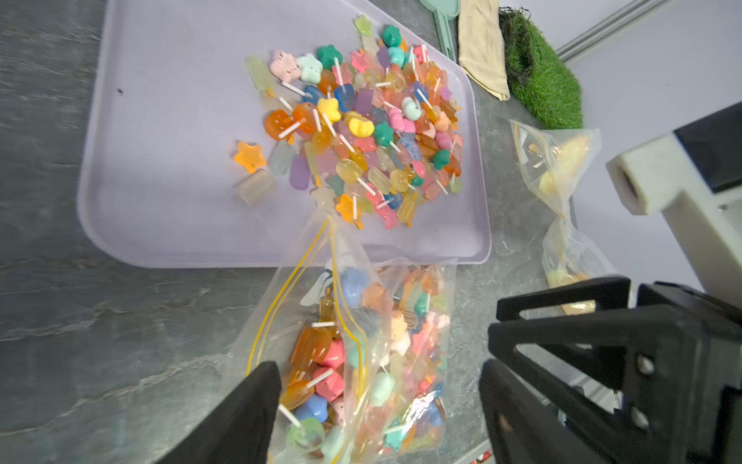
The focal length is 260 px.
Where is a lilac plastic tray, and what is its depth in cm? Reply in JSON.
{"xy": [163, 213], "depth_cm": 16.0}
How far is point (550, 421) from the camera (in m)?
0.07
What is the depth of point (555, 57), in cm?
56.8
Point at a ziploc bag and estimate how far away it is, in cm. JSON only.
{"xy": [336, 352], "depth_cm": 19.2}
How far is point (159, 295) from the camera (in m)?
0.15
